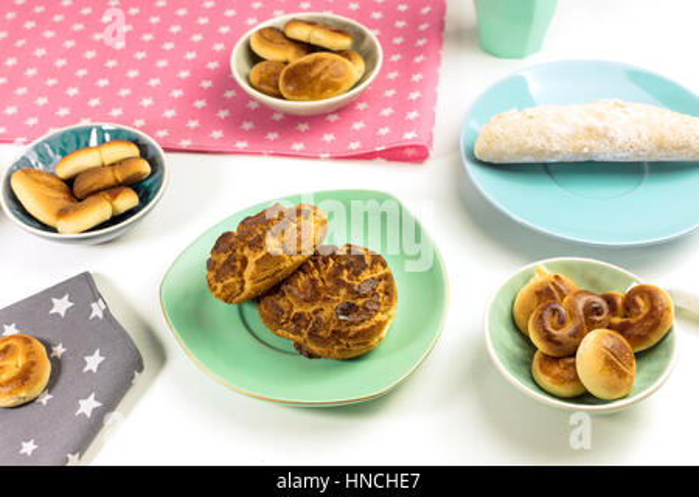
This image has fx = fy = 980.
> What is the distance between the camera and the mint green plate near <272, 354>? No need to be exact.
0.69 m
> What is the distance between the camera and the twisted cookie near <567, 322>? No need to be exact.
0.64 m
> What is the distance between the camera and the round cookie near <334, 303>? No need to be exact.
0.67 m
